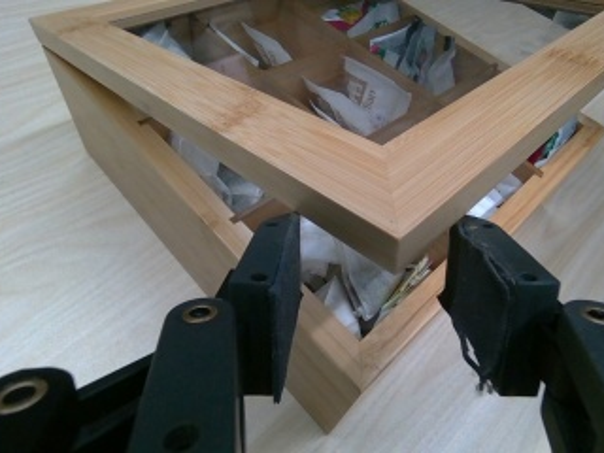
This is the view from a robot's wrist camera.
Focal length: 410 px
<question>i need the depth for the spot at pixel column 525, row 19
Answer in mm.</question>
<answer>~479 mm</answer>
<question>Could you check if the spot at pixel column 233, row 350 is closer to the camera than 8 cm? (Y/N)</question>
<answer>Y</answer>
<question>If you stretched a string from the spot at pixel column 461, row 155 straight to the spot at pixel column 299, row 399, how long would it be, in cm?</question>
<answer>~14.1 cm</answer>
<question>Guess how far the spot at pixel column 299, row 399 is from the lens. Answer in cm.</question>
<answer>~19.2 cm</answer>
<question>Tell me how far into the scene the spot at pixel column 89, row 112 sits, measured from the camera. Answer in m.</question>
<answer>~0.219 m</answer>
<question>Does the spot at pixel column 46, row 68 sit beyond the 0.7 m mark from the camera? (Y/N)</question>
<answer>N</answer>
